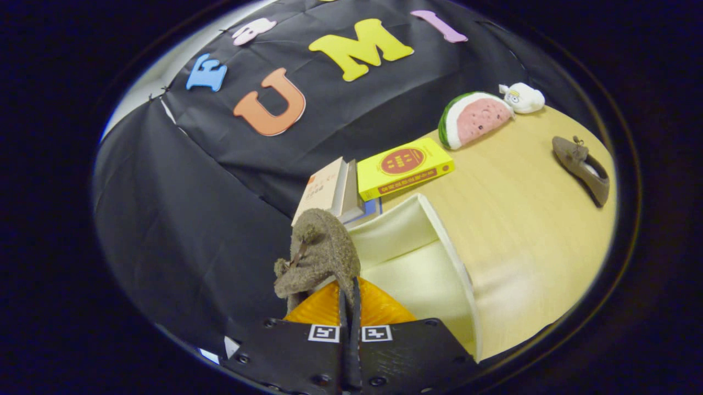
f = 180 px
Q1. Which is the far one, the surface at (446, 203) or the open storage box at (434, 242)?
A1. The surface at (446, 203)

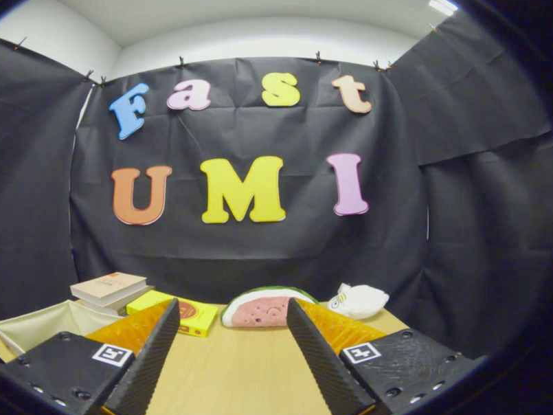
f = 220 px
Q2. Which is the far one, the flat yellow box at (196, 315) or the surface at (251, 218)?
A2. The surface at (251, 218)

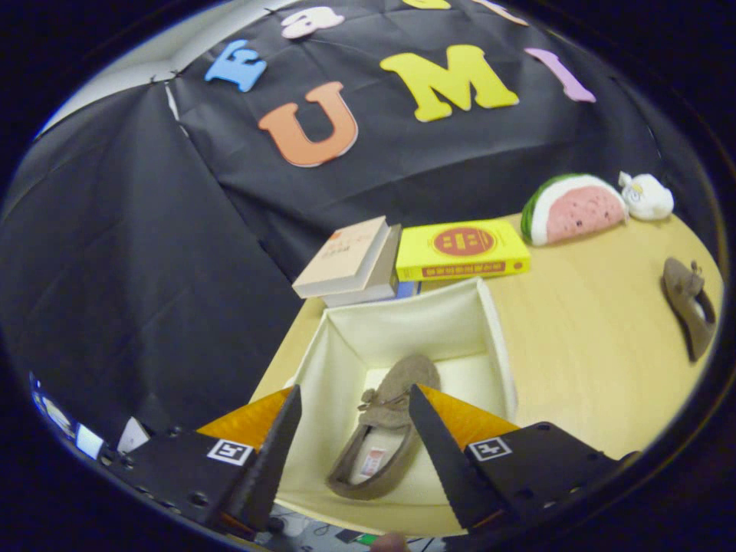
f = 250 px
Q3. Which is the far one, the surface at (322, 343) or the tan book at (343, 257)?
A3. The tan book at (343, 257)

